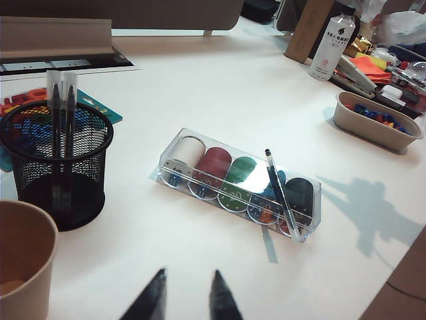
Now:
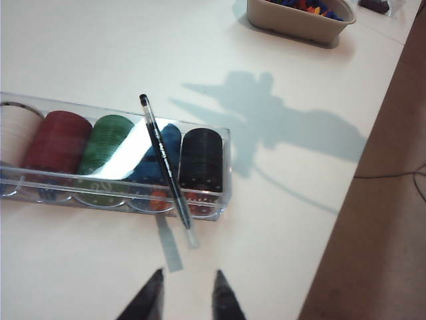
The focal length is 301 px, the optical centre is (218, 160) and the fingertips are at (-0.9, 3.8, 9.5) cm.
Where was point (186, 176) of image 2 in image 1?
[290, 203]
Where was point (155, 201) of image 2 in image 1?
[265, 214]
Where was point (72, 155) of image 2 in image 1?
[224, 171]
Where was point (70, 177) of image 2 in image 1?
[223, 182]
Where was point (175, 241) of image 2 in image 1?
[273, 245]
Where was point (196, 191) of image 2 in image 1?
[297, 211]
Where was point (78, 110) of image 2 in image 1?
[228, 148]
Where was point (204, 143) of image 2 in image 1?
[303, 187]
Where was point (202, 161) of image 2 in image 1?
[302, 196]
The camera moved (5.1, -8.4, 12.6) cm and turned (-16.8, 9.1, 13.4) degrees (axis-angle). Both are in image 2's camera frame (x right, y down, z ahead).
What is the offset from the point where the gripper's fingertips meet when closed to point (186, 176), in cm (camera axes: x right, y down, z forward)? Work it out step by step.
Match in image 1: (290, 203)
Lens distortion: small
Without the rotation = (290, 203) rotated by (16.8, -9.1, -13.4) degrees = (239, 103)
Disparity in y = 103 − 176 = -73 px
Pixels from centre = 103 − 160 = -57 px
Depth = (focal length × move down − pixels from centre × move ahead) / disparity = (301 × (-8.4) − (-57) × 12.6) / (-73) = (-2528.4 − (-718.2)) / (-73) = -1810.2 / (-73) = 24.8 cm
Right of the camera = (x − centre x) × depth / focal length = (186 − 218) × 24.8 / 301 = -2.6 cm
Down from the camera = (y − centre y) × depth / focal length = (176 − 160) × 24.8 / 301 = 1.3 cm
Offset = (right, down, depth) − fingertips = (-2.6, 1.3, 24.8) − (-0.9, 3.8, 9.5) = (-1.7, -2.5, 15.3) cm
Would closing now pinch that exact spot? no
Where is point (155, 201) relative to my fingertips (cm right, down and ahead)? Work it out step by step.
Match in image 1: (265, 214)
Lens distortion: small
Without the rotation = (265, 214) rotated by (16.8, -9.1, -13.4) degrees = (218, 119)
Disparity in y = 119 − 201 = -82 px
Pixels from centre = 119 − 160 = -41 px
Depth = (focal length × move down − pixels from centre × move ahead) / disparity = (301 × (-8.4) − (-41) × 12.6) / (-82) = (-2528.4 − (-516.6)) / (-82) = -2011.8 / (-82) = 24.5 cm
Right of the camera = (x − centre x) × depth / focal length = (155 − 218) × 24.5 / 301 = -5.1 cm
Down from the camera = (y − centre y) × depth / focal length = (201 − 160) × 24.5 / 301 = 3.3 cm
Offset = (right, down, depth) − fingertips = (-5.1, 3.3, 24.5) − (-0.9, 3.8, 9.5) = (-4.2, -0.5, 15.0) cm
Would closing now pinch that exact spot? no
